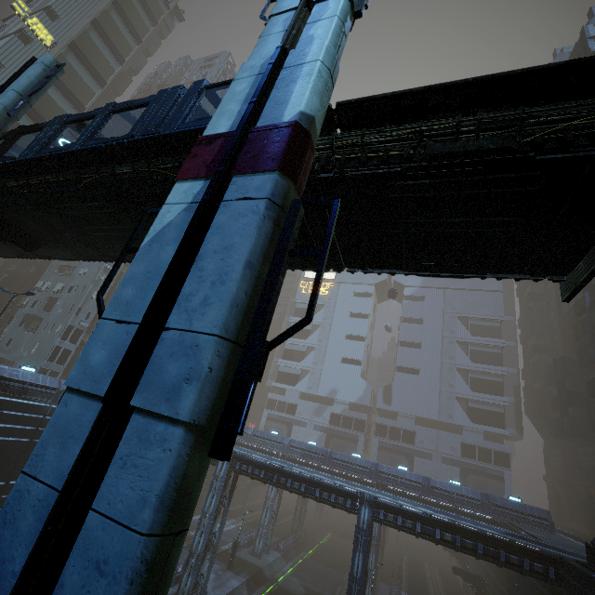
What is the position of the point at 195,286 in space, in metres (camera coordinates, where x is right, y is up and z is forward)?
(-1.27, 0.13, 3.70)

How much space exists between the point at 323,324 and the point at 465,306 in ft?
110

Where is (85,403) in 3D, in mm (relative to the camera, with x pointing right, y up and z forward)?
(-2453, -1229, 3436)

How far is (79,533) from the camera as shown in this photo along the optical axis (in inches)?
116

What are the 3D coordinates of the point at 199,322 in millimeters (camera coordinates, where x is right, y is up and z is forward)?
(-1127, -283, 3418)

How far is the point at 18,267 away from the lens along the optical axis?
50625 mm

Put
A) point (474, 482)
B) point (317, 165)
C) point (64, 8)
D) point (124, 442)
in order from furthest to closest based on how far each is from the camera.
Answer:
point (474, 482)
point (64, 8)
point (317, 165)
point (124, 442)

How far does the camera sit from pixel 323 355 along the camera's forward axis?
241 feet

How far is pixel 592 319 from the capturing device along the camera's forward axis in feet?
130

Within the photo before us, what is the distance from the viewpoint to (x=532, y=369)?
58.7m

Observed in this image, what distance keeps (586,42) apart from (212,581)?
87395mm

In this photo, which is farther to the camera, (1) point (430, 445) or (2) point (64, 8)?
(1) point (430, 445)

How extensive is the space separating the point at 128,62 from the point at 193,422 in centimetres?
6921

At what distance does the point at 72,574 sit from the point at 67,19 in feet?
214

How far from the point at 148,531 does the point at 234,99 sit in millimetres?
6669

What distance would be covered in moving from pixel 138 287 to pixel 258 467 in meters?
28.8

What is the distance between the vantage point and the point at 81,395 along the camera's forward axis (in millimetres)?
3510

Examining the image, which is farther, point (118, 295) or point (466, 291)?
point (466, 291)

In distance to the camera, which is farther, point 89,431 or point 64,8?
point 64,8

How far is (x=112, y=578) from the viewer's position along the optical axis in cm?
248

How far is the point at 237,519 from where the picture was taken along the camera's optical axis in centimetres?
4969

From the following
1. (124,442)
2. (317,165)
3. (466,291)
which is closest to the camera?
(124,442)

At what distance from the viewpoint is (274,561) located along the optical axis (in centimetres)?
3809
